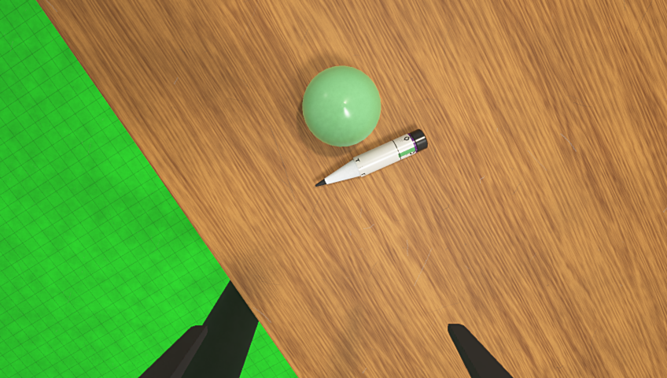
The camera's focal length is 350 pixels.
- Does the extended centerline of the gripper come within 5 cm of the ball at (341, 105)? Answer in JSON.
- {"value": false}
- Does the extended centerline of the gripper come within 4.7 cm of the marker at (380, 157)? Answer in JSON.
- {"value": false}
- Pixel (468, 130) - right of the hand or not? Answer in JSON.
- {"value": true}
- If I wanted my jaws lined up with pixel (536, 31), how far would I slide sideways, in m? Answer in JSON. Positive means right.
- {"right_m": 0.159}
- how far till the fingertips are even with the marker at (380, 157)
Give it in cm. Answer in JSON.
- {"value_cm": 13.9}
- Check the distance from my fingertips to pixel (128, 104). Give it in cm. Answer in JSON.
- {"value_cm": 24.2}
